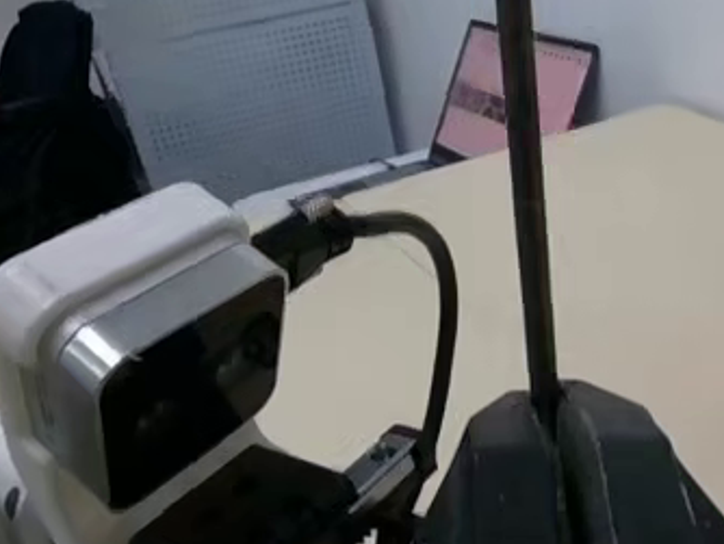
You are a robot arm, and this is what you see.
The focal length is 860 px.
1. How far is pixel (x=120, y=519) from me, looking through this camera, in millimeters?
164 mm
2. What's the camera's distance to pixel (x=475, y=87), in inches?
48 in
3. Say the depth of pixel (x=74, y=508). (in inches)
6 in
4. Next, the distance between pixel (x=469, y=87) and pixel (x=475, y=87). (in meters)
0.02 m
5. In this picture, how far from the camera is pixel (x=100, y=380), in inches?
5 in
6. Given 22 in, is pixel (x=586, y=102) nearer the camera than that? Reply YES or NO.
NO
